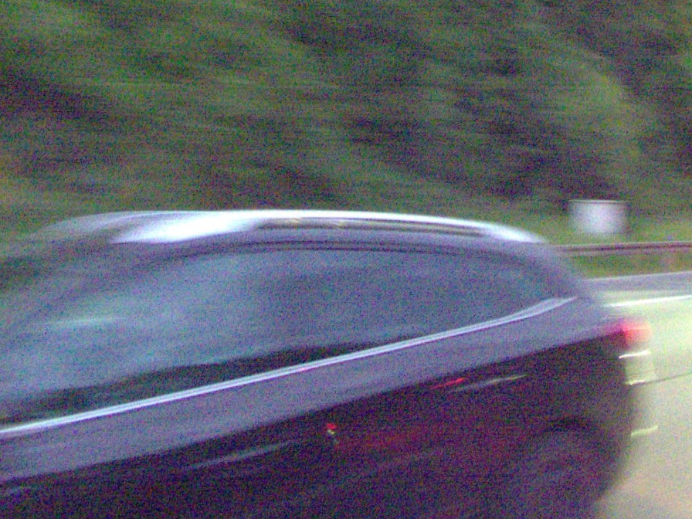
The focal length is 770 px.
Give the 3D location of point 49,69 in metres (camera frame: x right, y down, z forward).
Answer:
(-8.04, -5.07, 22.40)

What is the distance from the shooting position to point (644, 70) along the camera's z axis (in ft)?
141

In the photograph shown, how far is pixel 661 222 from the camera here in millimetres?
26511

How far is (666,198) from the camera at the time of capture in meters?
33.0

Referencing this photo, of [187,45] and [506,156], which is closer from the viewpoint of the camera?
[187,45]

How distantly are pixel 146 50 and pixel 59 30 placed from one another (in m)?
2.51

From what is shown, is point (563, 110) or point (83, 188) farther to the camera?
point (563, 110)

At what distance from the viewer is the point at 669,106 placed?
3933cm

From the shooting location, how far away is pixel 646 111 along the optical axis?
120 ft

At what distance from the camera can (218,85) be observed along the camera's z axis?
21.5 meters

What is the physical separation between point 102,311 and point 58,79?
20316mm

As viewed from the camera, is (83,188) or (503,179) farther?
(503,179)

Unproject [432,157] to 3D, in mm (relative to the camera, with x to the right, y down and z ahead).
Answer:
(3256, -3700, 28477)

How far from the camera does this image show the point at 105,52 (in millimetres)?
24155

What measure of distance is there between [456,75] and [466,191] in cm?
557

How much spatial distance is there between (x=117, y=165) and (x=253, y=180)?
3.78 m

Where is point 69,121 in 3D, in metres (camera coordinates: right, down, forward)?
(-8.05, -3.97, 24.07)

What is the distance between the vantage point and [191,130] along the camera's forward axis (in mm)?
21751

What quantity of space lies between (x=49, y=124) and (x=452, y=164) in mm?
15223

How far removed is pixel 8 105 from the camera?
2195 cm

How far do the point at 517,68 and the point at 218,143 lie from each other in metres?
20.3

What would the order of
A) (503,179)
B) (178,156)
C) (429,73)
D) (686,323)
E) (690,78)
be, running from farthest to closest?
(690,78), (503,179), (429,73), (178,156), (686,323)

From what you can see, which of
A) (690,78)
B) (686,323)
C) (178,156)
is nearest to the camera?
(686,323)
